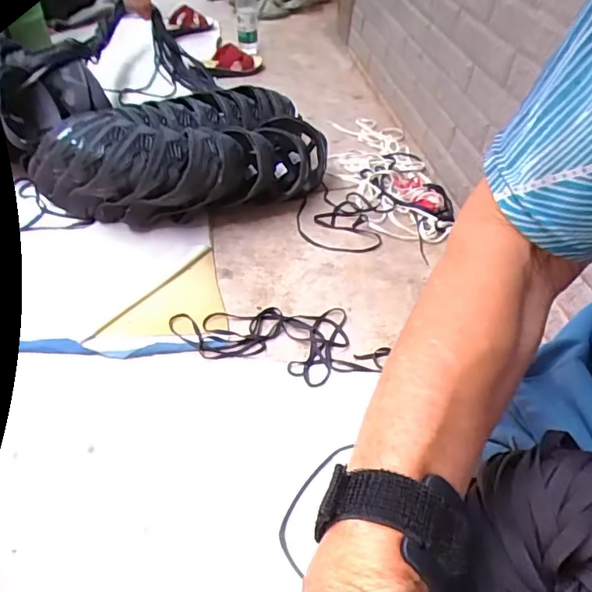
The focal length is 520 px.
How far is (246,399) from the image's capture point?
781 millimetres

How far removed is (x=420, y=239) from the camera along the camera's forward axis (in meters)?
1.098

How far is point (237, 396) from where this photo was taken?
0.784m

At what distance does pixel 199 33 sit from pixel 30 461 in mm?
1780

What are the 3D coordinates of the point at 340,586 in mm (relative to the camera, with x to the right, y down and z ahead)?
(15, 98, 176)

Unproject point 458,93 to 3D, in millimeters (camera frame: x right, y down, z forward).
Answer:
(364, -452, 1165)

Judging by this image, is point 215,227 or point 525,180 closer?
point 525,180

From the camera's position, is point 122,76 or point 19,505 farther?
point 122,76

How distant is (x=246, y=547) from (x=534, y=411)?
1.436 feet

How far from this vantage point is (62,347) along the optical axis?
0.827 meters

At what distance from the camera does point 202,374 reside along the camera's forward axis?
81.3 cm

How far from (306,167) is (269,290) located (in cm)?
37.5

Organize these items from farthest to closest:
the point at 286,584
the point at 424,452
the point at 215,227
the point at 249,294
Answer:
1. the point at 215,227
2. the point at 249,294
3. the point at 286,584
4. the point at 424,452

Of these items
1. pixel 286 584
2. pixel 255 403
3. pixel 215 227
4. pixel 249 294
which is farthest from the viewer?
pixel 215 227

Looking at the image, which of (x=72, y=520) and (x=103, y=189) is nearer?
(x=72, y=520)

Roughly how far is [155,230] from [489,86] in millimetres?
726

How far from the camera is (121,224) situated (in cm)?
107.1

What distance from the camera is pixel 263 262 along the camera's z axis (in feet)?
3.394

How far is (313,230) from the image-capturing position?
1108 mm

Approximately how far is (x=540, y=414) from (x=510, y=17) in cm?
91.3

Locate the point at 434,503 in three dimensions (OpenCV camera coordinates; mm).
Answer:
(50, 76, 190)

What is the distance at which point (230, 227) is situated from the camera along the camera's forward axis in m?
1.107

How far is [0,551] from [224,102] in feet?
3.276
